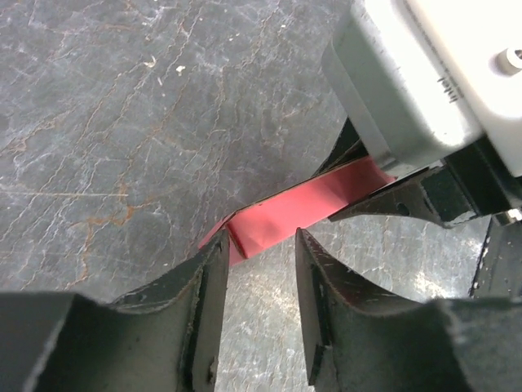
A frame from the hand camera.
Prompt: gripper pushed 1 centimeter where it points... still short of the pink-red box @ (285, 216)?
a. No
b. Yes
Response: b

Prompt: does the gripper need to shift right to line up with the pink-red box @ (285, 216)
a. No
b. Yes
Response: b

